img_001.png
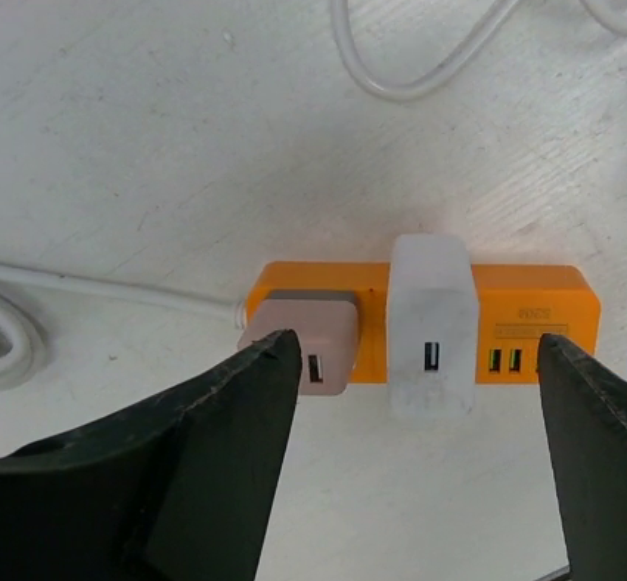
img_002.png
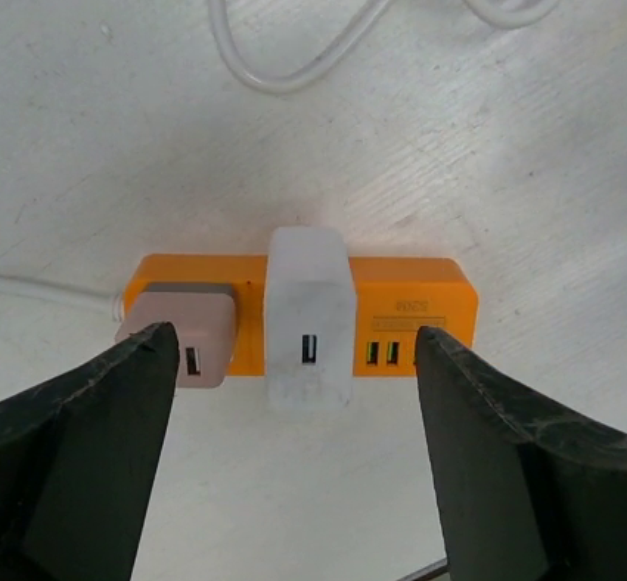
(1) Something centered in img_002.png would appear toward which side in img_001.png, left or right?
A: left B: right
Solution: B
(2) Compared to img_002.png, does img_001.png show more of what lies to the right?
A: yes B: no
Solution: B
